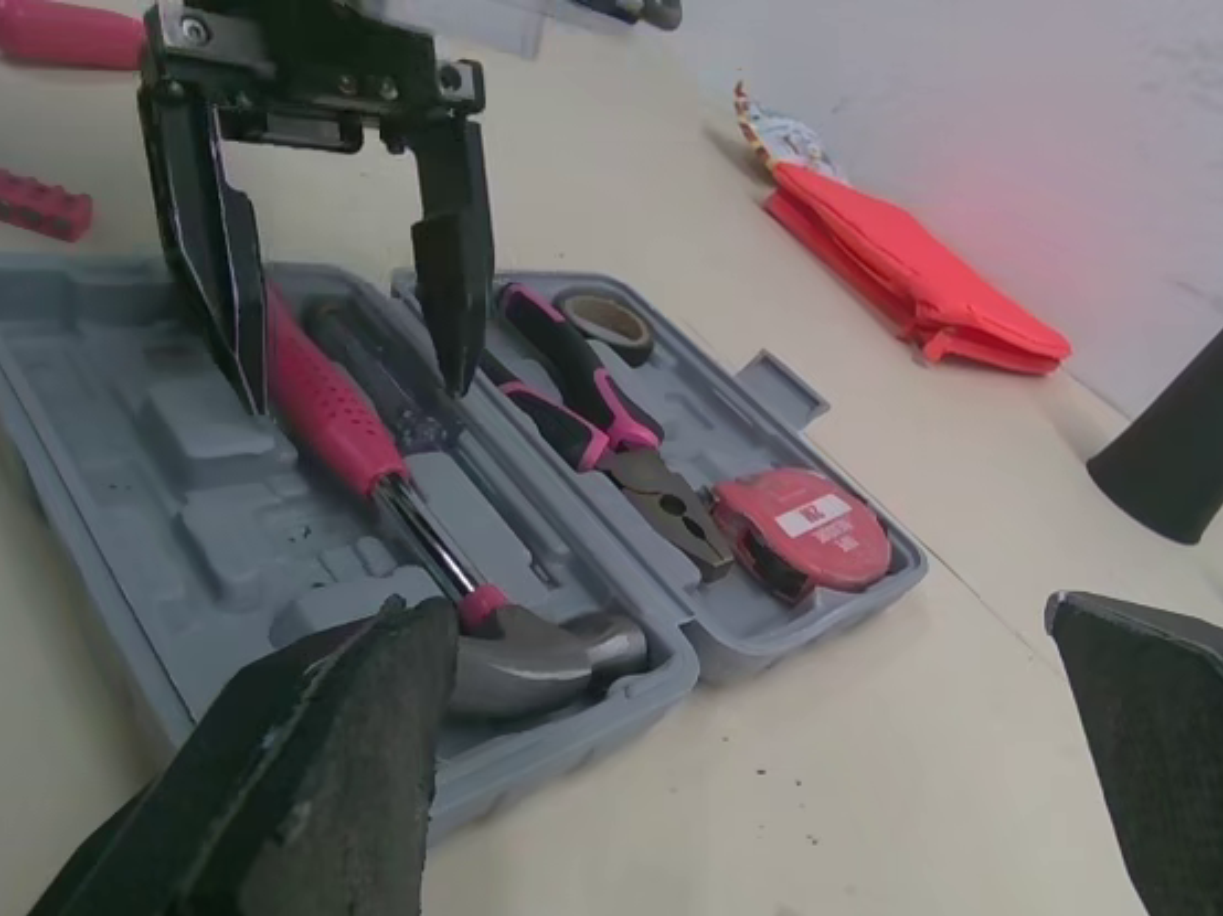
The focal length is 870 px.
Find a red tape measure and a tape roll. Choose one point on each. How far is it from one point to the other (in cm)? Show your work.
Red tape measure: pixel (798, 528), depth ≈ 29.1 cm
Tape roll: pixel (612, 321), depth ≈ 37.2 cm
Gap across the image ≈ 11.4 cm
Depth gap = 37.2 - 29.1 = 8.1 cm
Total distance = √(gap across the image² + depth gap²) = √(11.4² + 8.1²) = 14.0 cm
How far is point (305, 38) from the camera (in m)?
0.198
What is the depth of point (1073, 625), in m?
0.096
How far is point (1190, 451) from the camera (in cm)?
52.0
